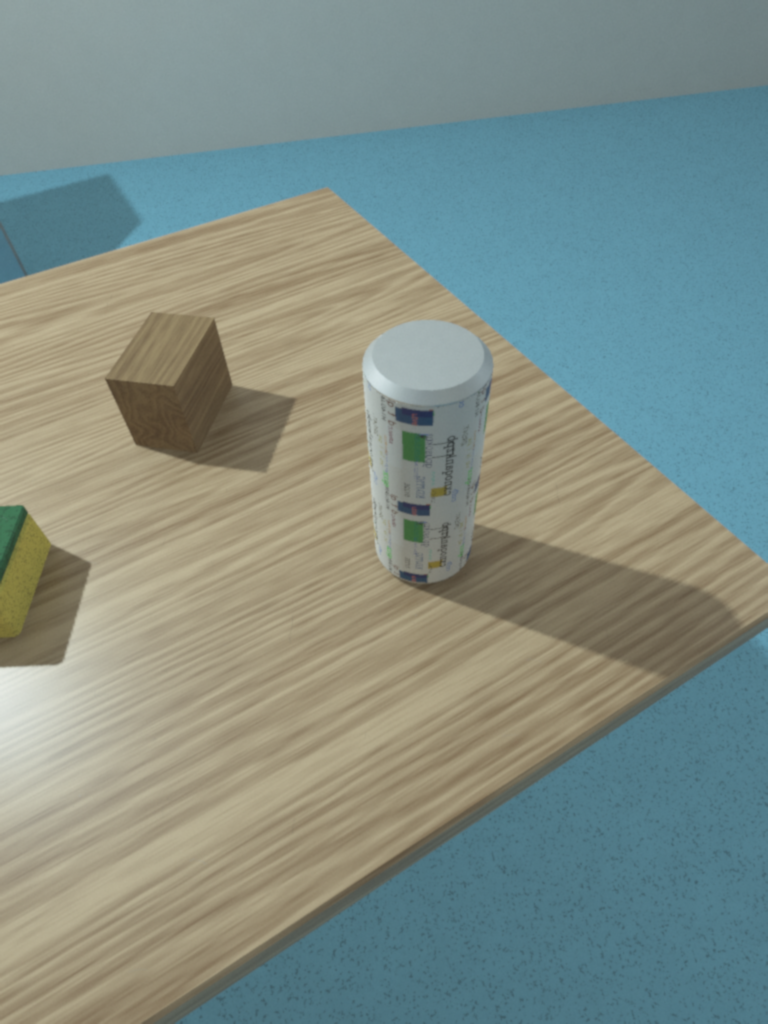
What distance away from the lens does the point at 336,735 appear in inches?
11.86

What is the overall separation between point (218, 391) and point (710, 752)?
3.165 ft

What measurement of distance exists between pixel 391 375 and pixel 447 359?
0.024m

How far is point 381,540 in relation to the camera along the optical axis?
33.7 centimetres

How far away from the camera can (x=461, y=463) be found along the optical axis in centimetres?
27.9

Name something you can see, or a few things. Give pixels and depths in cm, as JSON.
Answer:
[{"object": "block", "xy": [171, 381], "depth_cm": 37.8}]

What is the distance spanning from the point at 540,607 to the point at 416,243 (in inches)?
73.63

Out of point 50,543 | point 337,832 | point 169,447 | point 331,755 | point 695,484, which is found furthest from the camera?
point 695,484

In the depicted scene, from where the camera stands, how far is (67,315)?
519mm

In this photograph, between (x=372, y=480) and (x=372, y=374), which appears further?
(x=372, y=480)

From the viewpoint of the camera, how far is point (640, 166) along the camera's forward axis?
89.19 inches

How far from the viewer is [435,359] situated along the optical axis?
0.259 meters

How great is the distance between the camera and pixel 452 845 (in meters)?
0.947

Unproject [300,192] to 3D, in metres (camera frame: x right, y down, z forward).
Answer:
(-0.286, -1.092, 2.227)

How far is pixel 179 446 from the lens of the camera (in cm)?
41.7

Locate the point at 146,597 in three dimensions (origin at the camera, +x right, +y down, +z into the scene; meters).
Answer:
(-0.128, 0.046, 0.351)

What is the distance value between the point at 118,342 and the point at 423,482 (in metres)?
0.326

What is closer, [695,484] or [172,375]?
[172,375]
